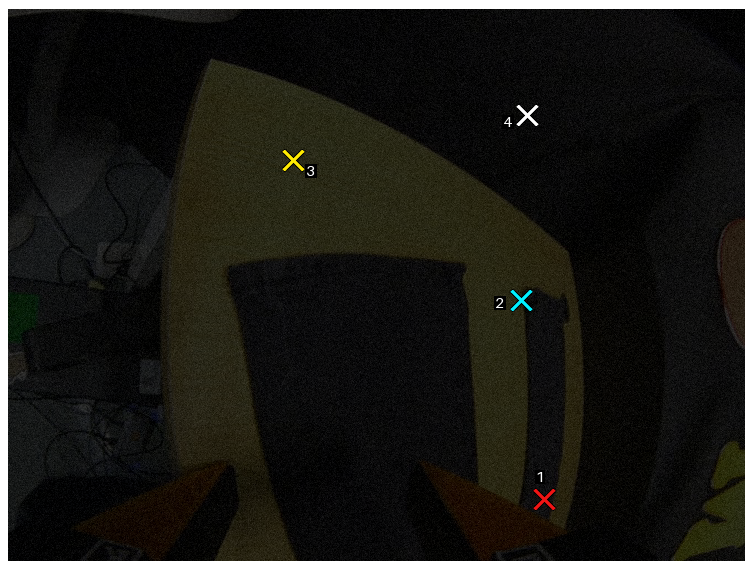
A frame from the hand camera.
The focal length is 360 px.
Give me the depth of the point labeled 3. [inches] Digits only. 7.8
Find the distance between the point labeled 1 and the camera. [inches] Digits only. 14.6
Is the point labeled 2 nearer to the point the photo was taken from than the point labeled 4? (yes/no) yes
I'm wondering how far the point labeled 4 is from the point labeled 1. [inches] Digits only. 30.1
